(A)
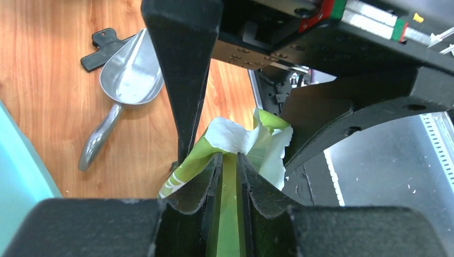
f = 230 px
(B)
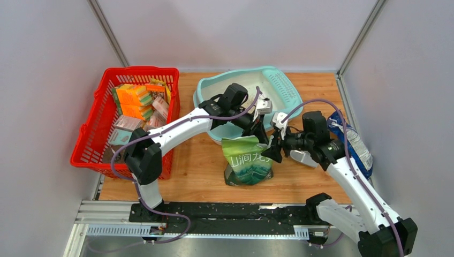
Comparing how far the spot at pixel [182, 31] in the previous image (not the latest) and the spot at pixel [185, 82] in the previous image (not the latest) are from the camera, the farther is the spot at pixel [185, 82] in the previous image (not the latest).
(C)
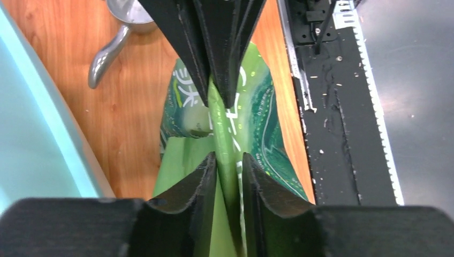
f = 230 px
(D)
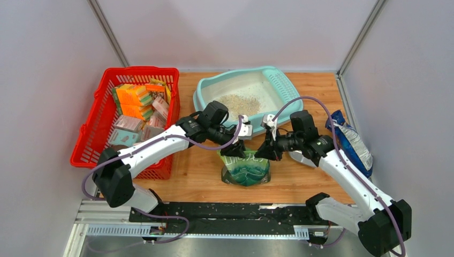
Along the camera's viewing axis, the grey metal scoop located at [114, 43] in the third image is 29.5 centimetres out.
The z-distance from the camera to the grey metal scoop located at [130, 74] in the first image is 35.0 centimetres.
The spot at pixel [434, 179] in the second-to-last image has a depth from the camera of 34.3 centimetres.
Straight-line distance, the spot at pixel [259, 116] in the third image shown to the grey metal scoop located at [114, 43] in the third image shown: 22.0 centimetres.
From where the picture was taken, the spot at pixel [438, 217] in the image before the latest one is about 3.3 centimetres away.
